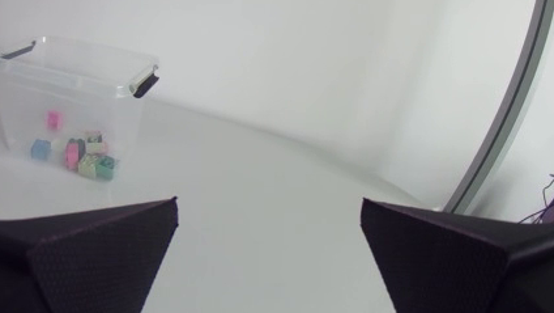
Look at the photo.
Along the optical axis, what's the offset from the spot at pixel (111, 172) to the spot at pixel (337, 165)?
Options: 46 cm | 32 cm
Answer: 32 cm
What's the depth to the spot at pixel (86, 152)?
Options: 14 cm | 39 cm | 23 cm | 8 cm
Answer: 39 cm
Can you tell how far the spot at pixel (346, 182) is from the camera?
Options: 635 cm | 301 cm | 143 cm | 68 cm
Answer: 68 cm
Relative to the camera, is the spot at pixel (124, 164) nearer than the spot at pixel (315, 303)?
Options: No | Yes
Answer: No
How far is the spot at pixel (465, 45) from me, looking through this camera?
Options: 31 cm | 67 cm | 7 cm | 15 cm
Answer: 67 cm
